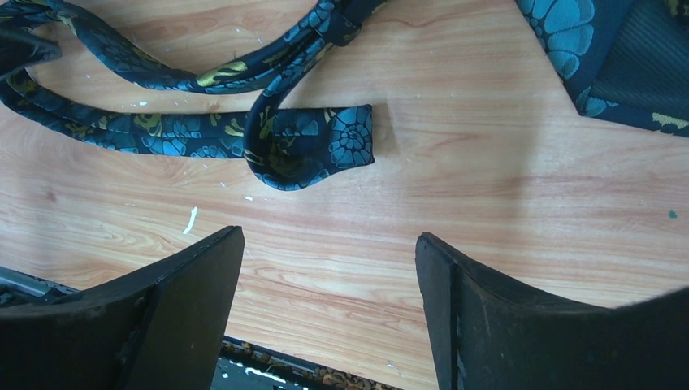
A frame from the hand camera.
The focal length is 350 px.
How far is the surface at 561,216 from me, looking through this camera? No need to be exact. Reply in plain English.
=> Somewhere near 7 in.
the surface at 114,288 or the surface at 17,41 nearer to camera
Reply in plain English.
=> the surface at 114,288
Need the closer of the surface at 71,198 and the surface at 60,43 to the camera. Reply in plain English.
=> The surface at 60,43 is in front.
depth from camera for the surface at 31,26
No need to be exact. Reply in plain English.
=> 12 in from the camera.
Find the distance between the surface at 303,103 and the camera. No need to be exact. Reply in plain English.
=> Somewhere near 9 in.
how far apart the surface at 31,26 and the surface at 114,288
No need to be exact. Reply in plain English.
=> Close to 15 in.
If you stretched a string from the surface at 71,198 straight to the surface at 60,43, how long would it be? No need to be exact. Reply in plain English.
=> roughly 6 in
